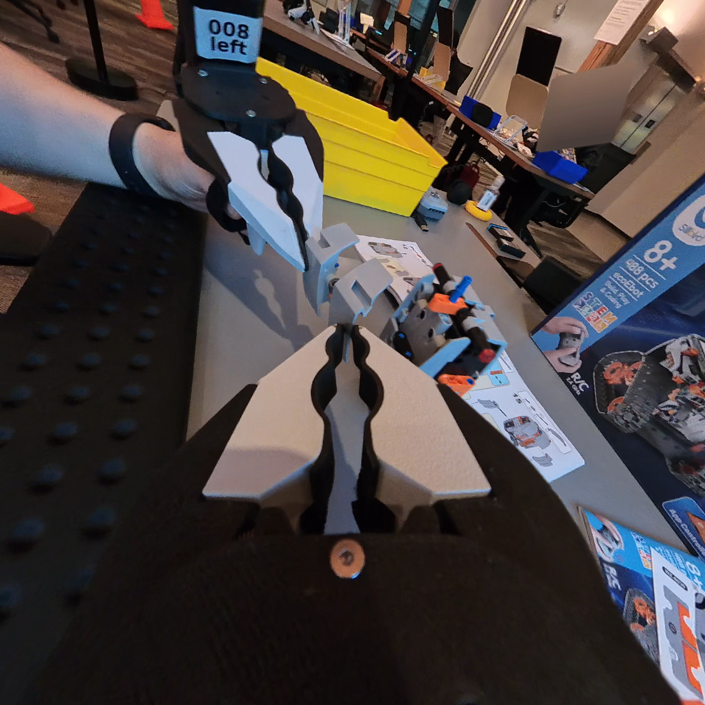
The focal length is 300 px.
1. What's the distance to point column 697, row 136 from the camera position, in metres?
4.957 metres, roughly.
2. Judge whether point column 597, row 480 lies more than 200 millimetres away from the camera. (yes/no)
Yes
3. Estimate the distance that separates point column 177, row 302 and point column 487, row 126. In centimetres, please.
Straight line: 299.7 centimetres.
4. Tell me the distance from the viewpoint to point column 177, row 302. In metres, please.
About 0.219 metres.
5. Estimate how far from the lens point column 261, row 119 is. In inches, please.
The camera is 7.7 inches from point column 261, row 119.
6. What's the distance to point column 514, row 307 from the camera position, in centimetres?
Close to 46.5 centimetres.
